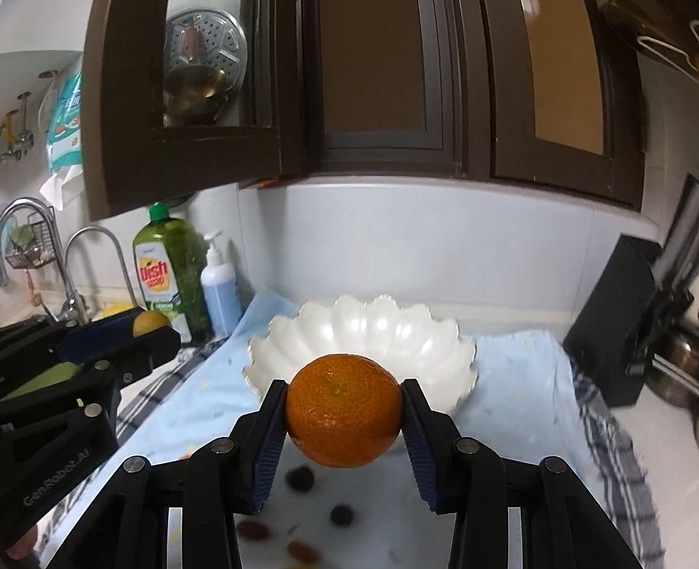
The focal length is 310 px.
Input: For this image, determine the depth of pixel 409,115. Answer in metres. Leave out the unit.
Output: 0.526
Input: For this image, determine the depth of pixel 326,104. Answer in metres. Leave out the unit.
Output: 0.543
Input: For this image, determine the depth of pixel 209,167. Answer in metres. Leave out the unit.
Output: 0.308
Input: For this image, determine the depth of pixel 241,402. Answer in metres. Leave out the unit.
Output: 0.369
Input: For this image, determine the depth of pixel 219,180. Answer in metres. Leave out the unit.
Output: 0.328
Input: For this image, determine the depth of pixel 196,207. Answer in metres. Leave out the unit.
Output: 0.499
